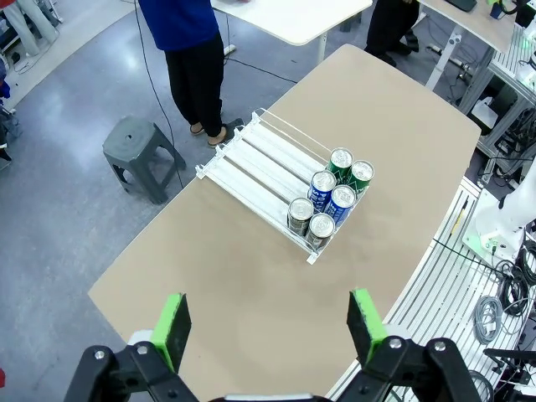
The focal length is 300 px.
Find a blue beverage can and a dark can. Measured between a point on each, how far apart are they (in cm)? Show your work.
Blue beverage can: pixel (324, 182), depth ≈ 61.7 cm
Dark can: pixel (300, 208), depth ≈ 61.4 cm
Gap across the image ≈ 7.5 cm
Depth gap = 61.7 − 61.4 = 0.3 cm
Straight-line distance = √(gap across the image² + depth gap²) = √(7.5² + 0.3²) = 7.5 cm
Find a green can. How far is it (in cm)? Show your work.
Location: (341, 158)
Edges: (329, 162), (349, 168)
Size in the image = √((349 − 329)² + (168 − 162)²) = 21 px
Real size ≈ 4.5 cm
Depth = focal length × real size ÷ size in the image = 300 × 4.5 ÷ 21 = 64.3 cm
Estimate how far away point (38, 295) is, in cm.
146.9
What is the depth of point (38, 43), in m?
2.594
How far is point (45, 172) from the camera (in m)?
1.837
